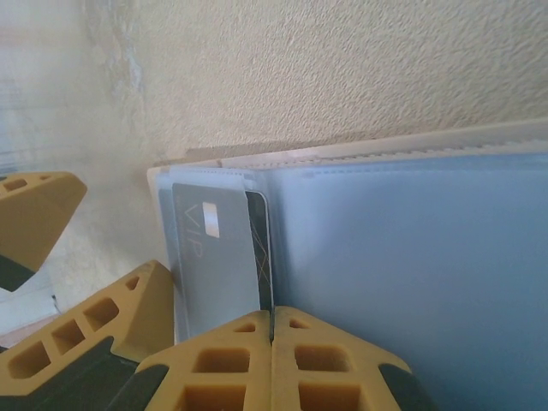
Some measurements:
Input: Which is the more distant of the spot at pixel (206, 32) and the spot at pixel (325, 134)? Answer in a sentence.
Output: Of the pair the spot at pixel (206, 32) and the spot at pixel (325, 134), the one farther out is the spot at pixel (206, 32).
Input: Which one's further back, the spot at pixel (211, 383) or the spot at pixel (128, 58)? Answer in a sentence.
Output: Between the spot at pixel (211, 383) and the spot at pixel (128, 58), the one lying at greater depth is the spot at pixel (128, 58).
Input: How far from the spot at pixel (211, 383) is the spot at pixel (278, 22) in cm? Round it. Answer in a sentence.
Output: The real-world distance between the spot at pixel (278, 22) and the spot at pixel (211, 383) is approximately 8 centimetres.
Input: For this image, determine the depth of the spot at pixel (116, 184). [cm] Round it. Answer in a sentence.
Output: From where the picture was taken, the spot at pixel (116, 184) is about 20 centimetres away.
